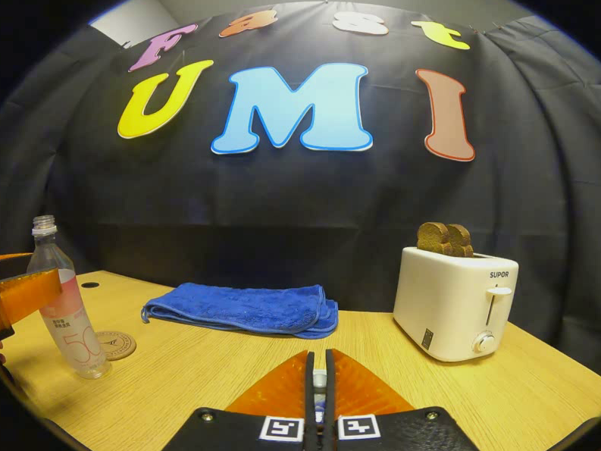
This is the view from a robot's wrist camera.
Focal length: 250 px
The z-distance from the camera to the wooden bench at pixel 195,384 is 0.19 meters.
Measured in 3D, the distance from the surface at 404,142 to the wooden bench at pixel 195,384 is 0.58 meters.
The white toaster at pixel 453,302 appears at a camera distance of 0.23 meters.
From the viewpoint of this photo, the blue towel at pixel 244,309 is 0.38 meters away.
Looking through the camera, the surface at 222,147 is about 0.48 meters away.
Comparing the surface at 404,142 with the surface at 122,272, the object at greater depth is the surface at 122,272.
